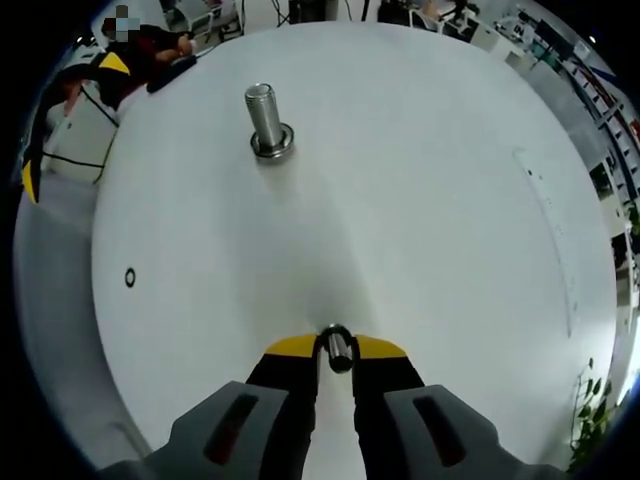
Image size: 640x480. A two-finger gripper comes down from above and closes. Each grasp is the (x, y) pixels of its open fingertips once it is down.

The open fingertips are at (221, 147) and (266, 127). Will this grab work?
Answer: No

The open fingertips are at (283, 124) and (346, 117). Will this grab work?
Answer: No

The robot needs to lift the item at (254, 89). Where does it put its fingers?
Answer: [[240, 131], [293, 115]]

